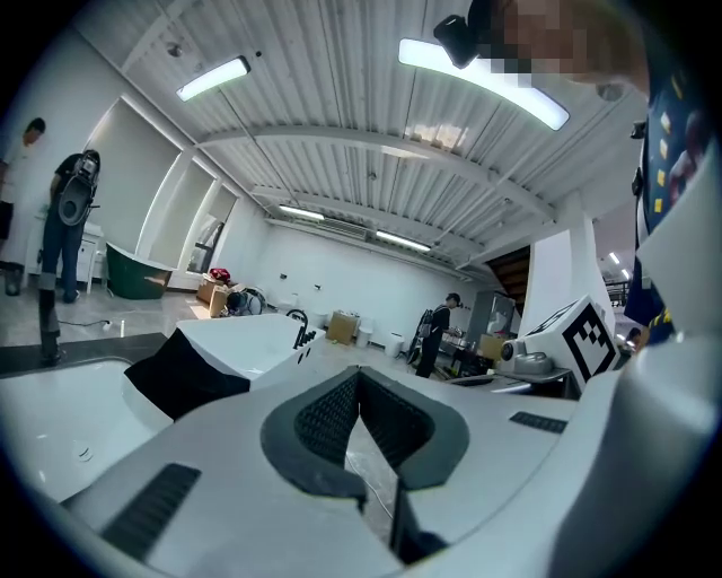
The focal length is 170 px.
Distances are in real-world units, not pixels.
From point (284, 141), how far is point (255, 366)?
293.1cm

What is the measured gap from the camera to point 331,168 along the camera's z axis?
246.8 cm

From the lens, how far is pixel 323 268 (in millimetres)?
4894

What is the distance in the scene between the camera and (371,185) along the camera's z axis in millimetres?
2648

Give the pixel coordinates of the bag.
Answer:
(182, 371)

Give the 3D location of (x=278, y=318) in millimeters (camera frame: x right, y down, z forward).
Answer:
(-1032, 442, 2051)

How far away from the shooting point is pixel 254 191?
3.57 meters

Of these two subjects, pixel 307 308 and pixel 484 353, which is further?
pixel 307 308

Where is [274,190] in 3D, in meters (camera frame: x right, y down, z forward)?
(-1.997, -2.269, 3.527)

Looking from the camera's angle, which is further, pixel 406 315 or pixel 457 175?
pixel 406 315

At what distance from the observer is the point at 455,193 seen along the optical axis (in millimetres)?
2131

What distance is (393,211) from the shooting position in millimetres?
3246

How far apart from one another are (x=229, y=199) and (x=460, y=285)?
6.79 metres

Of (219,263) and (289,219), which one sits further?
(289,219)

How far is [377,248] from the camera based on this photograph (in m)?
4.58

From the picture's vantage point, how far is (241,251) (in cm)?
426.6

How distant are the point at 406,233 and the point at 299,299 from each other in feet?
11.45

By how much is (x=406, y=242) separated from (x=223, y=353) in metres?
3.59
